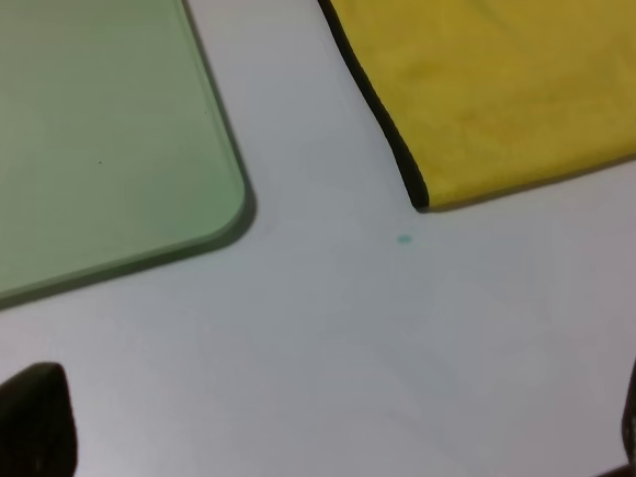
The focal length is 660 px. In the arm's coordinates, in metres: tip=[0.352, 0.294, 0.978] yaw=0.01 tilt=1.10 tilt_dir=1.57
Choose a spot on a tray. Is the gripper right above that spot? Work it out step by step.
Tray: at (77, 127)
Where the gripper would land: below the image
Error right in the image ~ -0.153 m
Error up in the image ~ 0.270 m
Image right, in the arm's axes = (cos(yaw), sin(yaw)) = (cos(0.01), sin(0.01)) = (1.000, 0.010)
Image up, in the arm's axes = (-sin(yaw), cos(yaw)) = (-0.010, 1.000)
Move = error right * image right + error up * image up = -0.153 * (1.000, 0.010) + 0.270 * (-0.010, 1.000) = (-0.156, 0.268) m
Target = tip + move = (0.352, 0.294) + (-0.156, 0.268) = (0.196, 0.562) m
Length of the move = sqrt((-0.156)**2 + 0.268**2) = 0.310 m
Lined up (within 0.02 m)? 0.310 >= 0.02, so no
